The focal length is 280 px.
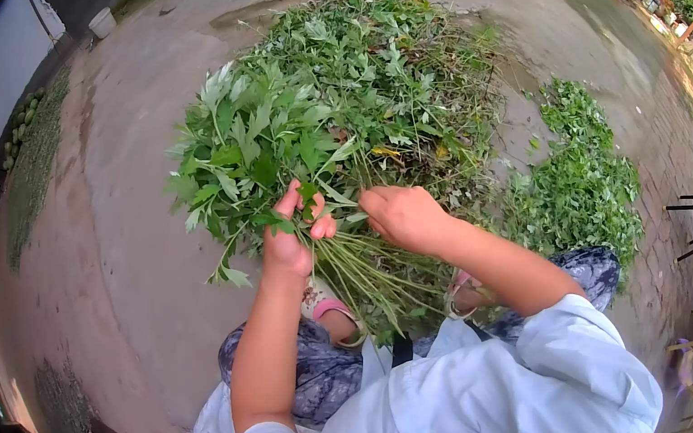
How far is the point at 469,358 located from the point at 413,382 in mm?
65

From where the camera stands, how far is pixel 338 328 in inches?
26.71

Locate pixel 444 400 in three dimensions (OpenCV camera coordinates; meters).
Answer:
(0.090, 0.178, 0.211)

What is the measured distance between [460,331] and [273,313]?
0.917ft

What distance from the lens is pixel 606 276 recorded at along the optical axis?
34.2cm

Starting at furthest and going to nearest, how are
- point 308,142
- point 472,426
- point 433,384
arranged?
point 308,142 > point 433,384 > point 472,426

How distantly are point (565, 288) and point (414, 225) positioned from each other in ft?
0.715

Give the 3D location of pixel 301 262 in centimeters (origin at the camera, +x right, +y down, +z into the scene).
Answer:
(-5.1, 5.2, 30.8)

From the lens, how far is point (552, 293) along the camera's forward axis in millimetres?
251

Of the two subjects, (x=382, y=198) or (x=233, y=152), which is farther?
(x=382, y=198)

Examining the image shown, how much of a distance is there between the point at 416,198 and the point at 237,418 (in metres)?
0.361

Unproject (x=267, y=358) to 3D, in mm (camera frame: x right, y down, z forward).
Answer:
(-93, 161, 279)

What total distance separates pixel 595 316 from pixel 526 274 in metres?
0.112

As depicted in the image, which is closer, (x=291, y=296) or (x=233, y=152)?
(x=233, y=152)

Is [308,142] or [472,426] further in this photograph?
[308,142]

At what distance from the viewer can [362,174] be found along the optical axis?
1.638 feet

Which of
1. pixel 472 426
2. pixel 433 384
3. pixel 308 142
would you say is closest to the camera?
pixel 472 426

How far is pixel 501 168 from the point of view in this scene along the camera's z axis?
0.847 metres

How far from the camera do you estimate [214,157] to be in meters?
0.224

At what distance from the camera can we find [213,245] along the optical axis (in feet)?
2.805

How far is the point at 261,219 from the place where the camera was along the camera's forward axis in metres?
0.260

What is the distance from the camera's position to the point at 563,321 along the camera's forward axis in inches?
8.59

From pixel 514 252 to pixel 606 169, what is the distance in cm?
107.0
